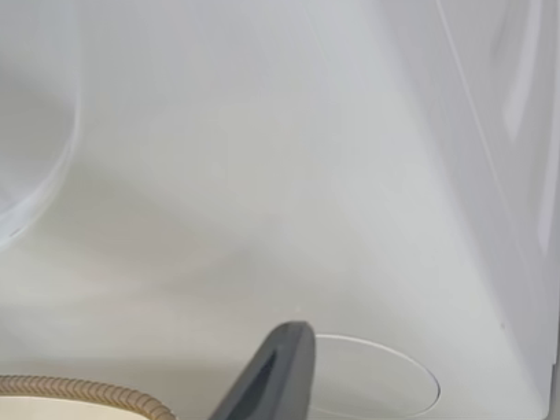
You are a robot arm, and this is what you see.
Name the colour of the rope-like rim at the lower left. The rope-like rim is tan brown.
Estimate how far from the lens the surface at [471, 217] is. Answer in a sentence. The surface at [471, 217] appears at a camera distance of 251 millimetres.
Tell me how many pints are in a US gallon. There are 8 US pints in a US gallon.
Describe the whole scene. A smooth, glossy white surface fills most of the view, with a curved recess at the left and a round outlined panel near the bottom. A dark grey gripper part reaches in from the bottom edge, and a cream object with a braided-looking rim sits in the lower left corner.
what depth is the washing machine @ [317, 83] at
Answer in a sentence. The washing machine @ [317, 83] is at a depth of 213 millimetres.
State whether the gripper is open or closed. Can't tell from this view
From the washing machine @ [317, 83], how far is the round cap @ [376, 378]? Answer in a sentence. In the real scene, the washing machine @ [317, 83] and the round cap @ [376, 378] are separated by 197 millimetres, point to point.
Is the round cap @ [376, 378] more than 300 millimetres from where the picture was taken? yes
